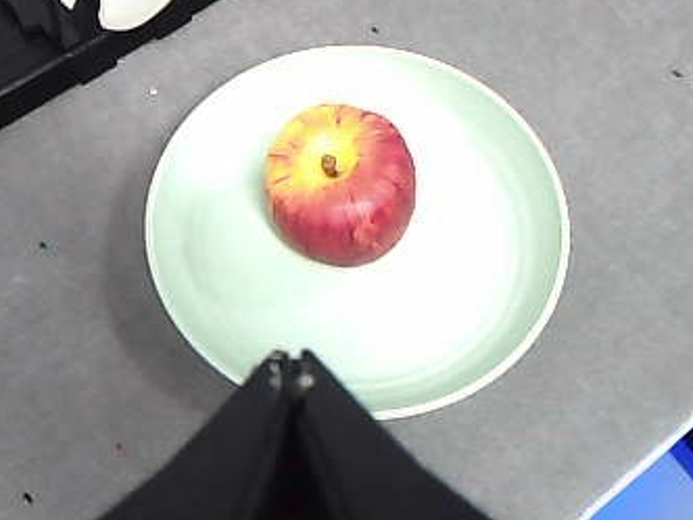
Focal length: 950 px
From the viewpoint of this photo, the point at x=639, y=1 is 54 centimeters away.
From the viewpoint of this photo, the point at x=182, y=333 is 43 centimeters away.
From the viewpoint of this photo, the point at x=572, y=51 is 53 centimeters away.
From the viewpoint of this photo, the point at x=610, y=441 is 43 centimeters away.
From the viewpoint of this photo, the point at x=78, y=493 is 42 centimeters away.
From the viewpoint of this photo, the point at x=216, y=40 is 53 centimeters away.
